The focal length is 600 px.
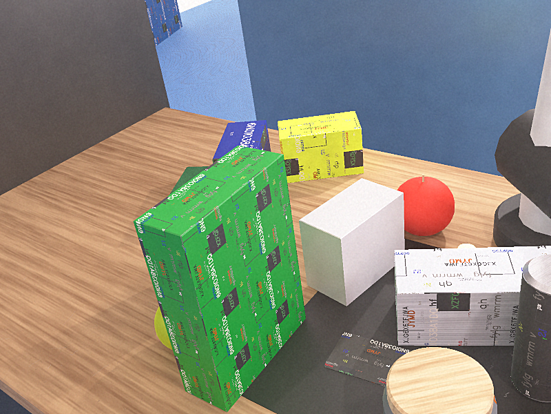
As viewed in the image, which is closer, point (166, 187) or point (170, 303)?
point (170, 303)

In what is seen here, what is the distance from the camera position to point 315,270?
69.7 cm

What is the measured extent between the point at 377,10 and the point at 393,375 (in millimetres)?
919

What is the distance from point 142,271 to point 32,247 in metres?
0.203

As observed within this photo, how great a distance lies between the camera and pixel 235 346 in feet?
1.861

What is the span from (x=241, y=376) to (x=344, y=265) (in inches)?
6.48

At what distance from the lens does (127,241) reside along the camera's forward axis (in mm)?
862

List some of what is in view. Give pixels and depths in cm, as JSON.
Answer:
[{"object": "card", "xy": [364, 358], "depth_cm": 61.5}, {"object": "box", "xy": [226, 272], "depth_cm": 52.9}]

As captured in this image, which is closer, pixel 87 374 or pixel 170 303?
pixel 170 303

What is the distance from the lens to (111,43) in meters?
1.144

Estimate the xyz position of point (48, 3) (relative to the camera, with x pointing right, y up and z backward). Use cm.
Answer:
(-39.0, 35.0, -102.4)

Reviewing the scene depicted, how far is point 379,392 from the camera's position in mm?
577

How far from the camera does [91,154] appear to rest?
3.712ft

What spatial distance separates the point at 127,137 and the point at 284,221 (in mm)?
675

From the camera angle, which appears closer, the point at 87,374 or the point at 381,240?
the point at 87,374

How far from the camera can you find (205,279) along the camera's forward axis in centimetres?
50.6

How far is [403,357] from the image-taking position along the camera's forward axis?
0.478 m

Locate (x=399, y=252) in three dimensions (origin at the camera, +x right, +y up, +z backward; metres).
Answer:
(0.133, -0.049, -0.641)
